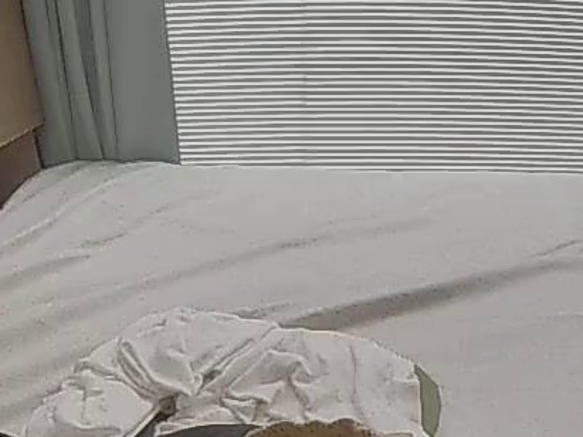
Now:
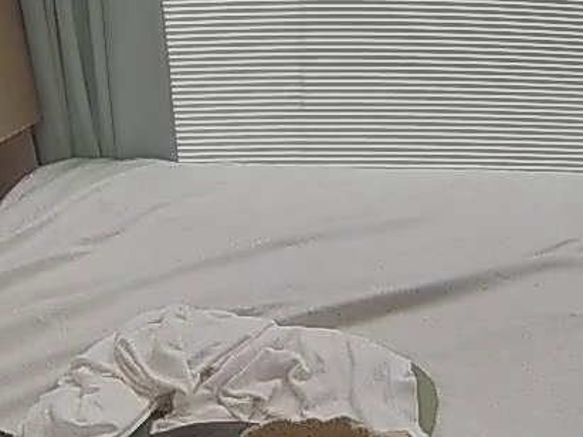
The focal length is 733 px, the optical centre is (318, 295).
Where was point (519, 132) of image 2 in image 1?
[522, 134]
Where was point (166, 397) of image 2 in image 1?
[169, 400]
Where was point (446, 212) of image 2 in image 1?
[448, 213]
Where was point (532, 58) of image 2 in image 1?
[534, 60]
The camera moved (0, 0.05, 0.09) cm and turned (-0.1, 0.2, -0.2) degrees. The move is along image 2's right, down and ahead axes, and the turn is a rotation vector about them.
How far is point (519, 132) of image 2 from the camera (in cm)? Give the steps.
Match in image 1: (522, 134)
Lens distortion: too large to triangulate
Depth ≈ 151.9 cm
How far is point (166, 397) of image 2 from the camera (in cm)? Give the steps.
Match in image 1: (169, 400)
Lens distortion: small
Without the rotation = (169, 400) rotated by (0.1, -0.2, 0.2) degrees = (166, 398)
Parallax in y = 398 − 397 = 1 px, too small to triangulate
Depth ≈ 57.8 cm
